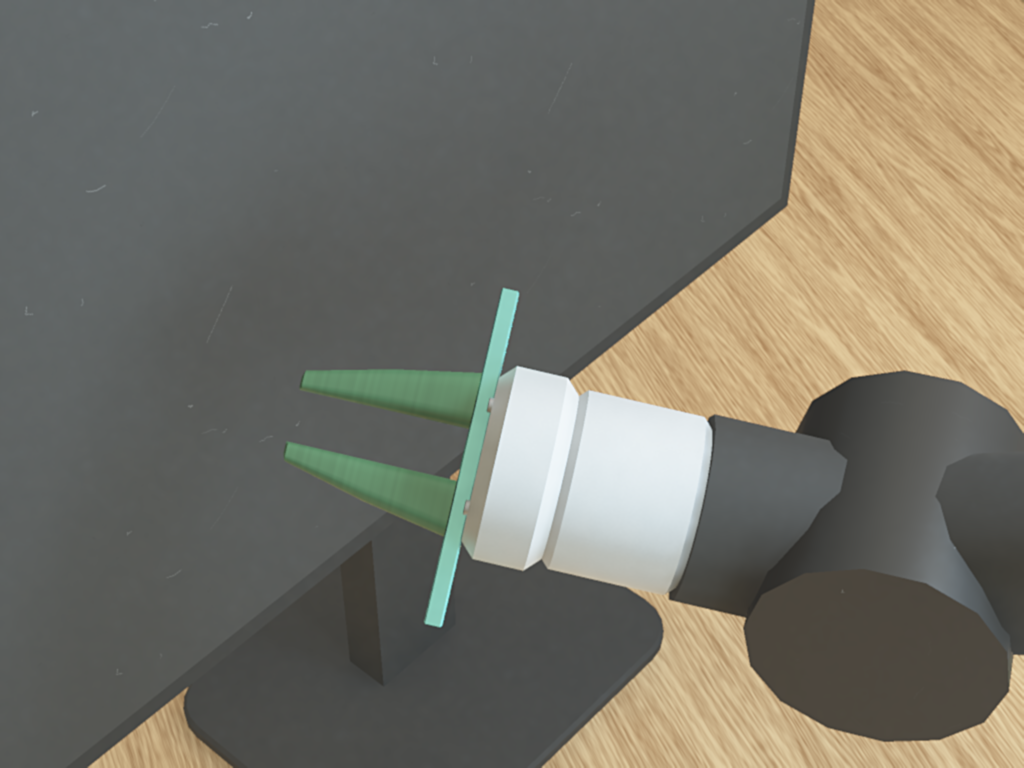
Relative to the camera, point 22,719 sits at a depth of 691 mm.
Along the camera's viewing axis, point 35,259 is 581 mm out.
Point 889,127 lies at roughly 1303 mm from the camera.
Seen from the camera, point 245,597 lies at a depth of 771 mm.
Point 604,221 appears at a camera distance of 857 mm.
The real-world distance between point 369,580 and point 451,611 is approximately 87 mm.
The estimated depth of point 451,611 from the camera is 950 mm.
